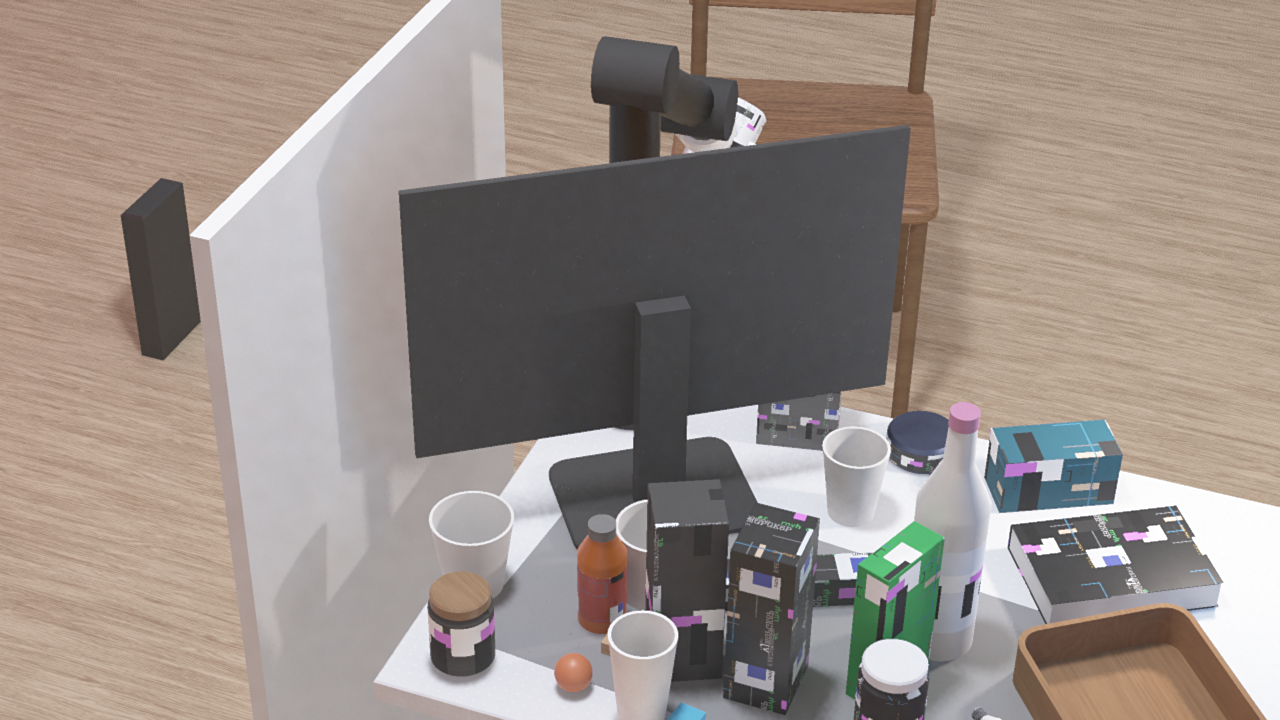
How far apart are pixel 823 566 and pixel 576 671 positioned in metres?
0.307

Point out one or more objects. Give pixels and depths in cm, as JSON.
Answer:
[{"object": "ball", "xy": [573, 672], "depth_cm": 217.1}, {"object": "jar", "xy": [461, 624], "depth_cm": 216.4}]

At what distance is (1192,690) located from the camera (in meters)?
2.205

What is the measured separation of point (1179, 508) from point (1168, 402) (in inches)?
53.14

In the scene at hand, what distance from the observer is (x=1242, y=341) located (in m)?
3.914

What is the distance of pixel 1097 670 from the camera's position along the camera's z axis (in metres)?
2.227

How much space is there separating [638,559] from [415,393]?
29.6 centimetres

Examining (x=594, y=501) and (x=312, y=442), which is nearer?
(x=312, y=442)

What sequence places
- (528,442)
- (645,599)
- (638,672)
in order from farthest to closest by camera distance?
(528,442), (645,599), (638,672)

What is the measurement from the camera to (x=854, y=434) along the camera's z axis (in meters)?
2.414

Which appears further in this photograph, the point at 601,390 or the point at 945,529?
the point at 601,390

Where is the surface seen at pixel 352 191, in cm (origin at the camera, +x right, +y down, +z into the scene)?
(-29.6, -17.4, 219.7)

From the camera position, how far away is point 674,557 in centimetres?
210.9

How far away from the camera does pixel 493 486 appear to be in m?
2.808

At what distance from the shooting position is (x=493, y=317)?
2242 mm

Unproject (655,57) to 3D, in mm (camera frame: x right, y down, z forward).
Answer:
(17, -325, 2287)

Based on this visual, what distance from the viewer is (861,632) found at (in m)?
2.136

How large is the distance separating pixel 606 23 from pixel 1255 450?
6.358ft
